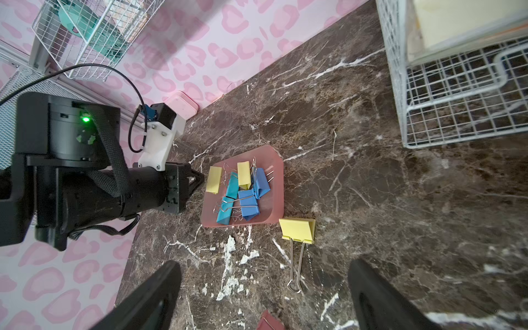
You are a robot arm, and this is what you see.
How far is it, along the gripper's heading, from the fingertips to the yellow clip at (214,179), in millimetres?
Looks like 293 millimetres.

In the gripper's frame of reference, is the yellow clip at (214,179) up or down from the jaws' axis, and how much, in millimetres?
For the arm to point straight at the yellow clip at (214,179), its up/down shift in gripper coordinates is 123 millimetres down.

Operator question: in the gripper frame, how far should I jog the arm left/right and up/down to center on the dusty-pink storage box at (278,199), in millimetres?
Shift 26 millimetres to the right and 96 millimetres down.

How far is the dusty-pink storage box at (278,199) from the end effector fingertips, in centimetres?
About 21.3 centimetres.

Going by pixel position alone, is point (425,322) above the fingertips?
No.

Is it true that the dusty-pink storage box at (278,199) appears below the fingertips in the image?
No.

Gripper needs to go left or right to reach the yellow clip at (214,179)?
Left, I think.

